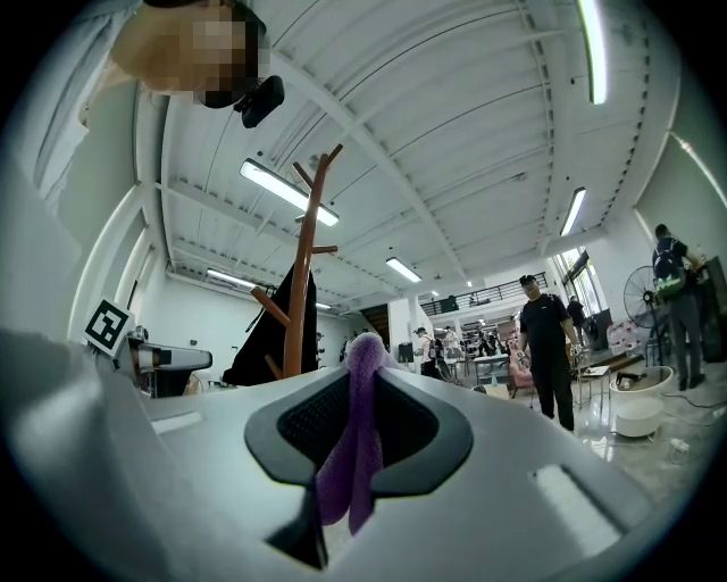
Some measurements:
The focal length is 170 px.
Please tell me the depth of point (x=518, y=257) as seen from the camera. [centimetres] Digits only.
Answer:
298.3
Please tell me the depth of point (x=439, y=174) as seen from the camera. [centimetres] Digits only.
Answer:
166.2
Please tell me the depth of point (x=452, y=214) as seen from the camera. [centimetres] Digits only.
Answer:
221.6
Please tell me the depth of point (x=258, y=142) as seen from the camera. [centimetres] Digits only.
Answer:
125.6
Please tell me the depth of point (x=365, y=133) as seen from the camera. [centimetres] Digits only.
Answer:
117.9
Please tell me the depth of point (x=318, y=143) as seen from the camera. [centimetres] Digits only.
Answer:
136.3
